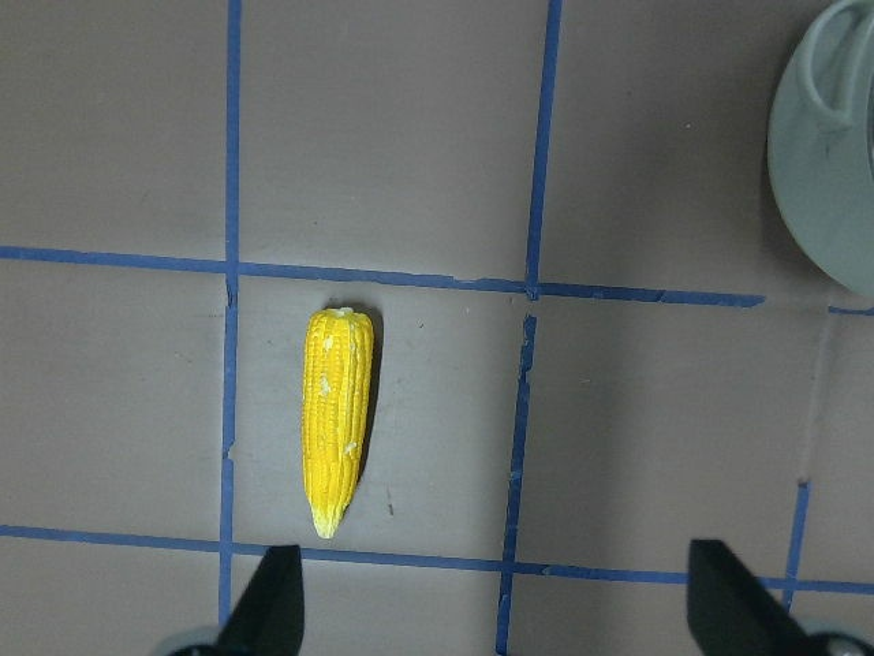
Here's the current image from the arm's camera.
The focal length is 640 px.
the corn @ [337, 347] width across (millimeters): 46
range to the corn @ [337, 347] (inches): 17.8
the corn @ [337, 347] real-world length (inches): 7.0
